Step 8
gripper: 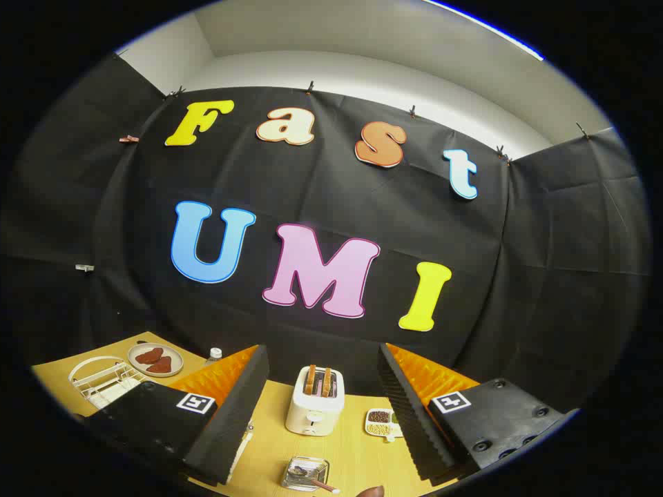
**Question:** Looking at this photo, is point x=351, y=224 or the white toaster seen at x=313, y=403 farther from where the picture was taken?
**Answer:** Point x=351, y=224.

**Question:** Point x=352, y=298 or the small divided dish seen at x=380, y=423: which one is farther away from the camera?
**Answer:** Point x=352, y=298.

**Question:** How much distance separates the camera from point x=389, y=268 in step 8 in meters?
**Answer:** About 0.766 m.

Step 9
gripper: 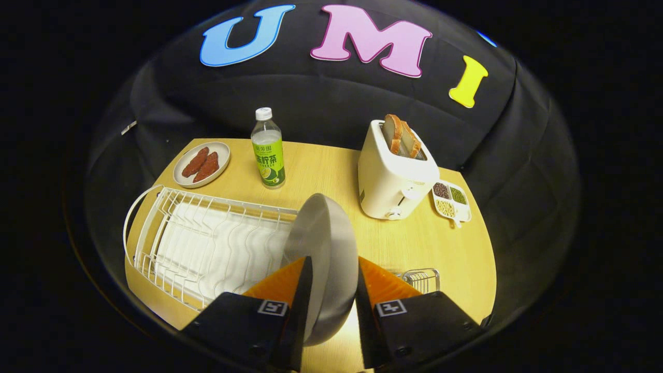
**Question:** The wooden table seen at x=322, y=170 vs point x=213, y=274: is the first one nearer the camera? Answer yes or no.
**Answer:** No.

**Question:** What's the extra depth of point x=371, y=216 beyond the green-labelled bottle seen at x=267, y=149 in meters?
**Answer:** About 0.074 m.

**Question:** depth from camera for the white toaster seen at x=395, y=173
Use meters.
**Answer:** About 0.258 m.

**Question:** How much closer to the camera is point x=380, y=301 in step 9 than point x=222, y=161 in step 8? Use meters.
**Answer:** 0.640 m.

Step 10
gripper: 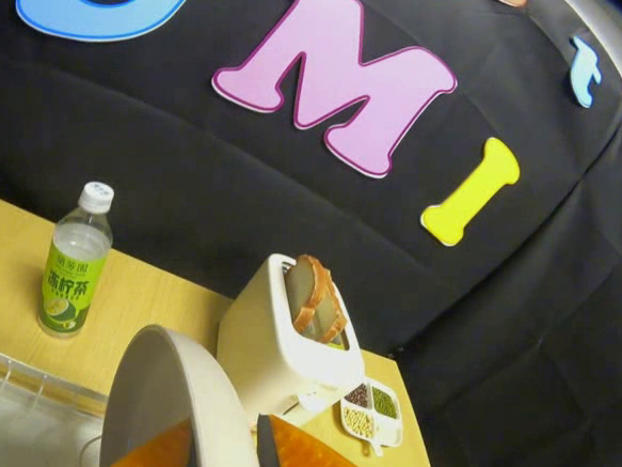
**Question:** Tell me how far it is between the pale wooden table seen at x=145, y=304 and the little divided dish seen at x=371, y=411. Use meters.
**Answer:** About 0.413 m.

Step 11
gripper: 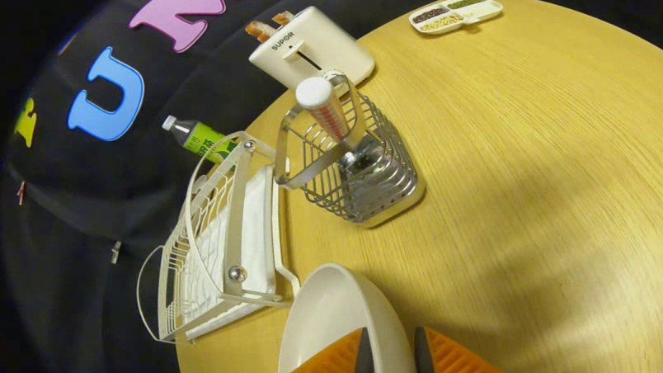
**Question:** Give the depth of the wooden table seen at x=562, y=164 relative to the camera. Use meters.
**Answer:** About 0.131 m.

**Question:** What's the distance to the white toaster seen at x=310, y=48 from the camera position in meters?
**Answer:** About 0.311 m.

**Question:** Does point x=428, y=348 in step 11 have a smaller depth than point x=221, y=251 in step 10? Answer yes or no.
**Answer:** Yes.

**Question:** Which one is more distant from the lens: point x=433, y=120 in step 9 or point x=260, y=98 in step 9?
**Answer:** Point x=433, y=120 in step 9.

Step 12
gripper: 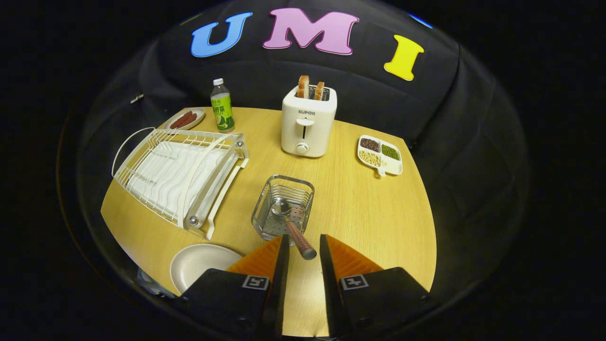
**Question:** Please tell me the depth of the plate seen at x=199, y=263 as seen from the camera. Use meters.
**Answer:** About 0.185 m.

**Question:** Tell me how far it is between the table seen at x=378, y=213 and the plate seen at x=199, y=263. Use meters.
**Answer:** About 0.386 m.

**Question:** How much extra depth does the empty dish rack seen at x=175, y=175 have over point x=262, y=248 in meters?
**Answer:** About 0.184 m.

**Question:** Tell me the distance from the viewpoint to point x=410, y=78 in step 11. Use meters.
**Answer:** About 0.302 m.

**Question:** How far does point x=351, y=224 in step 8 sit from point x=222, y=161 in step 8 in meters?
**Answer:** About 0.545 m.

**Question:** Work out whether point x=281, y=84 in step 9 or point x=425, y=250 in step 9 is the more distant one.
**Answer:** Point x=281, y=84 in step 9.

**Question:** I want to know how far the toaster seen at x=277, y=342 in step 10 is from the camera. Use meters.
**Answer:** About 0.316 m.

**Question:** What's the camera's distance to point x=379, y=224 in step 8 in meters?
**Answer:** About 0.775 m.

